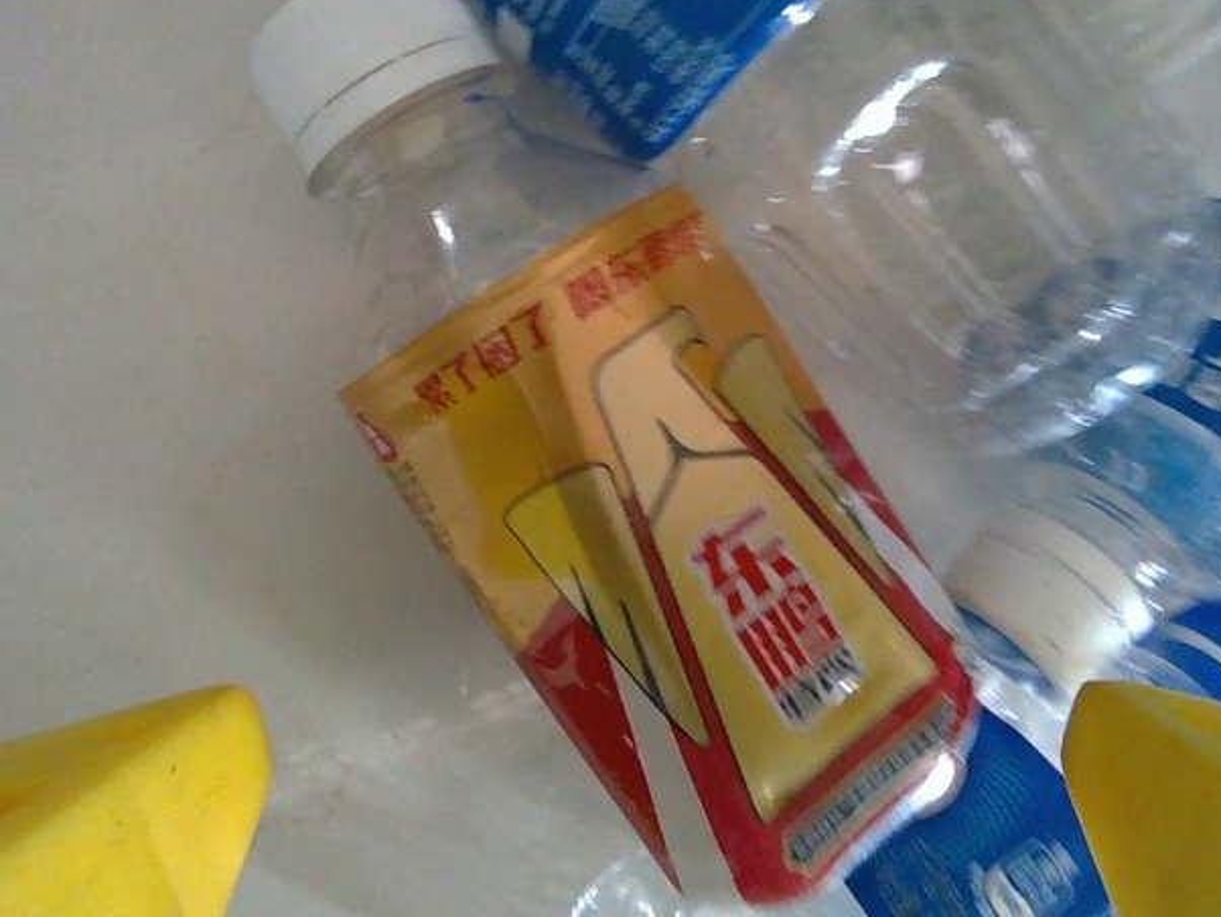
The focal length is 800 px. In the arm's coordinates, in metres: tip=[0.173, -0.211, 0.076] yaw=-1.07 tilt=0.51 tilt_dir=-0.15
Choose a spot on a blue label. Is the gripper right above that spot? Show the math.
Blue label: pixel (641, 29)
Going straight down, the gripper lands at: (646, 705)
Offset right in the image: about 0.002 m
Offset up in the image: about 0.085 m
Image right, in the arm's axes = (cos(yaw), sin(yaw)) = (cos(-1.07), sin(-1.07)) = (0.480, -0.877)
Image up, in the arm's axes = (-sin(yaw), cos(yaw)) = (0.877, 0.480)
Move = offset right * image right + offset up * image up = 0.002 * (0.480, -0.877) + 0.085 * (0.877, 0.480) = (0.076, 0.039) m
New position = tip + move = (0.173, -0.211) + (0.076, 0.039) = (0.249, -0.172) m
Distance to move = sqrt(0.076^2 + 0.039^2) = 0.085 m
Lined up (within 0.02 m)? 0.085 >= 0.02, so no
